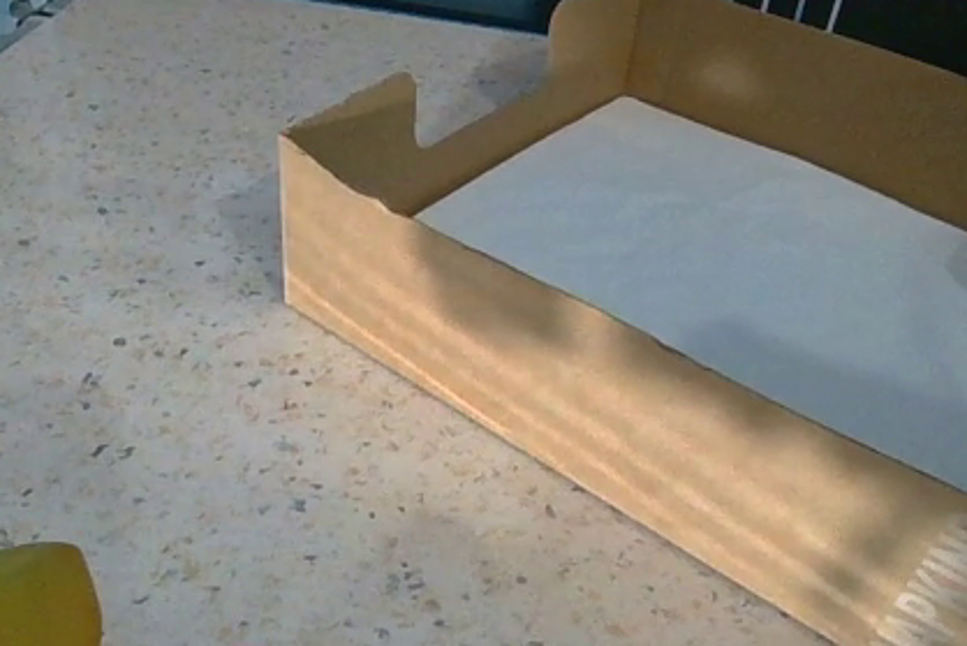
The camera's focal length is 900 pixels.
| the shallow cardboard tray at pixel (x=713, y=410) forward distance from tips along the gripper's axis | 0.086 m |
| L/R of the shallow cardboard tray at pixel (x=713, y=410) w.r.t. gripper | right |
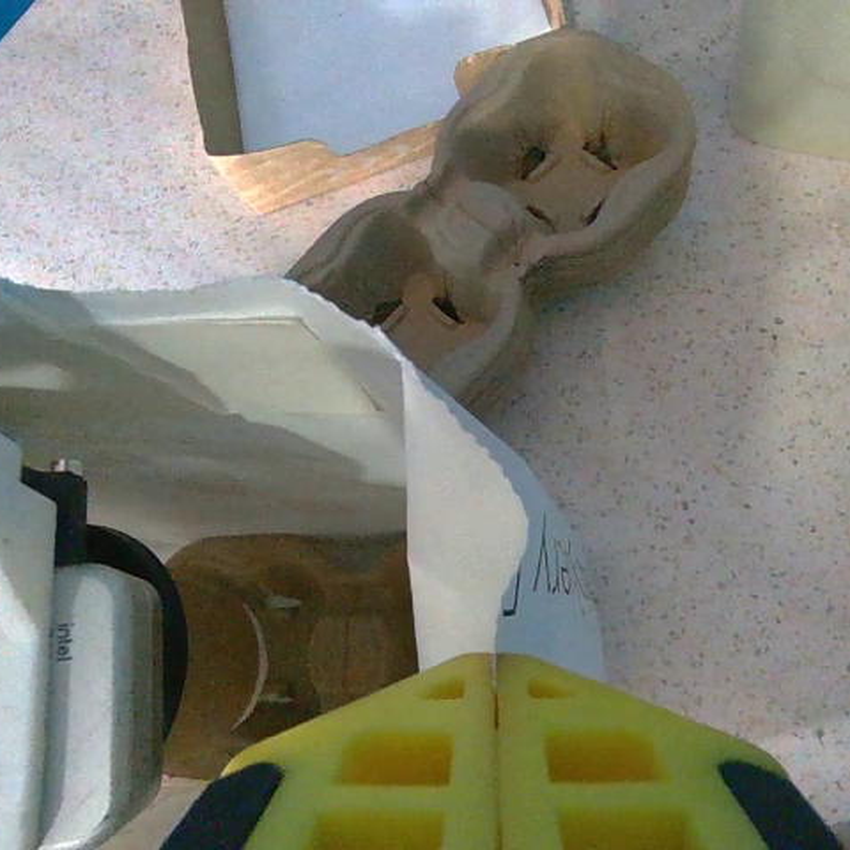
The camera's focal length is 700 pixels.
| the spare pulp carrier at pixel (x=502, y=197) forward distance from tips along the gripper's axis | 0.252 m |
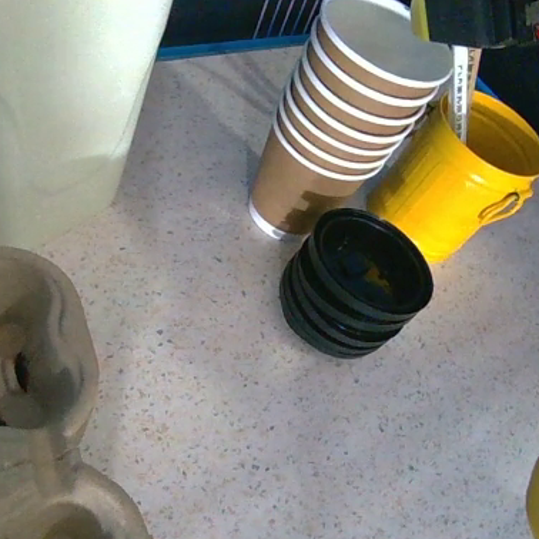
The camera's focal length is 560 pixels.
| the yellow pail at pixel (x=455, y=178) forward distance from tips along the gripper's axis | 0.336 m |
